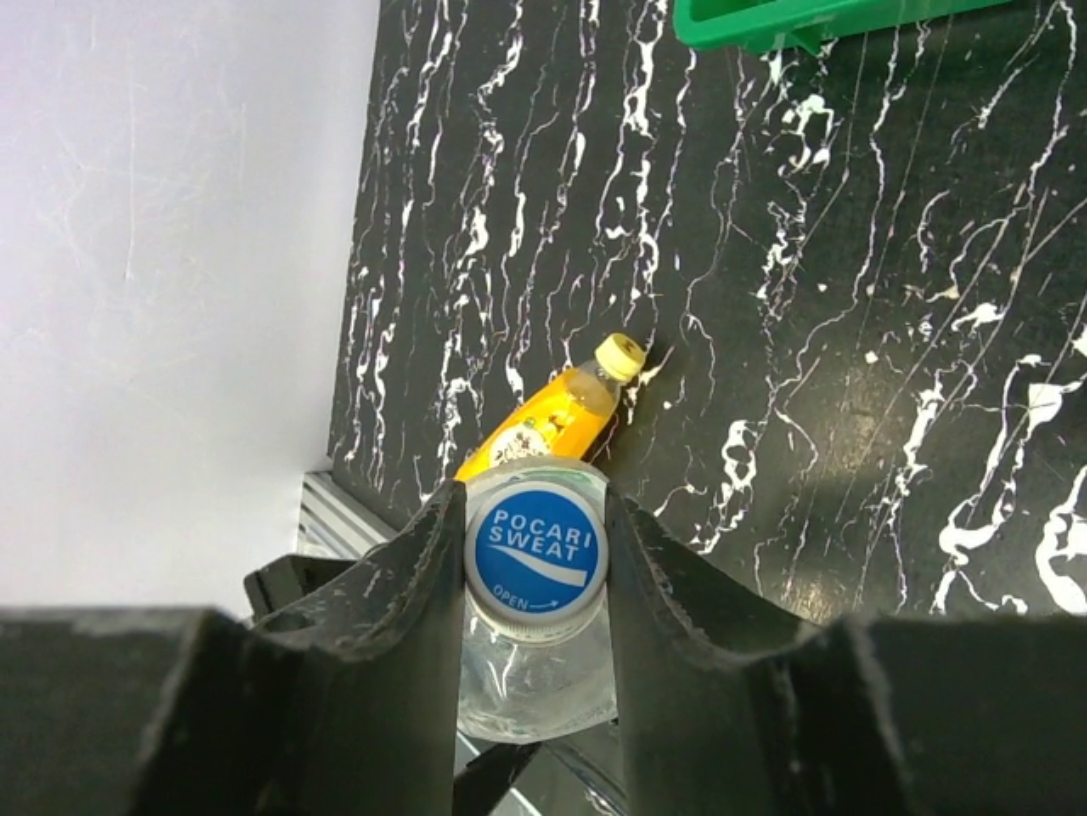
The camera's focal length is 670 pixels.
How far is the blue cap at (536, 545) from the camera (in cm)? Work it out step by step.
Physical size ≈ 2.9 cm
Edge pixels: (536, 481), (536, 636)
Apparent size = 636 - 481 = 155 px
Depth = focal length * physical size / apparent size = 670 * 2.9 / 155 = 12.5 cm
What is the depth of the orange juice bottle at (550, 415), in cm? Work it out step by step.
Physical size ≈ 5.4 cm
Edge pixels: (533, 395), (583, 452)
Apparent size = sqrt((583 - 533)^2 + (452 - 395)^2) = 76 px
Depth = focal length * physical size / apparent size = 670 * 5.4 / 76 = 47.6 cm
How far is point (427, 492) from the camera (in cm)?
66.3
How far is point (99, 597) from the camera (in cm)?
74.3
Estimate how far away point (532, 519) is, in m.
0.13
